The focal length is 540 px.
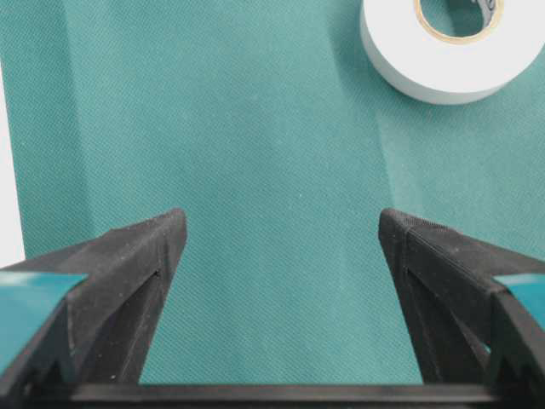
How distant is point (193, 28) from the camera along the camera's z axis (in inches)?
9.60

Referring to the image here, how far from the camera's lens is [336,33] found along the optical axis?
0.241 metres

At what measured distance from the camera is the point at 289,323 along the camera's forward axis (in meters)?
0.227

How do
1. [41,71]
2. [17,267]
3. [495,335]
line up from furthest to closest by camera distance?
[41,71]
[17,267]
[495,335]

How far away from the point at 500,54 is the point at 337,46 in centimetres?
6.7

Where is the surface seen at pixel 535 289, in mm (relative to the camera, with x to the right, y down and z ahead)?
(45, 15, 90)

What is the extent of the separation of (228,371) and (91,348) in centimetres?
10.7

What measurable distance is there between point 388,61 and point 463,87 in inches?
1.24

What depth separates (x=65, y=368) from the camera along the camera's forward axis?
0.330ft

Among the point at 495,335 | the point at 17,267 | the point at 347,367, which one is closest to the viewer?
the point at 495,335

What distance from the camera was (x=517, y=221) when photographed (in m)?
0.228

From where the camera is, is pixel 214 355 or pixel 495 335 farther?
pixel 214 355

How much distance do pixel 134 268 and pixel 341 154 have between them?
12.8 centimetres

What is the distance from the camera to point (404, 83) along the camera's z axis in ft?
0.739

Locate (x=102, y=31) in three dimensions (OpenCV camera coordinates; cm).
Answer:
(-7.3, -7.7, 24.5)

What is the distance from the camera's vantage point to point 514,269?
100mm

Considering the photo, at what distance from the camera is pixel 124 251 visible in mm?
124

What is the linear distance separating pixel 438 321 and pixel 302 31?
157 millimetres

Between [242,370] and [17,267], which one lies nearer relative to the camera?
[17,267]

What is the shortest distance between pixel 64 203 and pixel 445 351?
175mm

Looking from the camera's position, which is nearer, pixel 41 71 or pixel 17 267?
pixel 17 267

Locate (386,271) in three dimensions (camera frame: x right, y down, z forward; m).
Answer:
(0.052, 0.030, 0.228)

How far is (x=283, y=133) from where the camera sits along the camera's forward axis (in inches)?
9.31
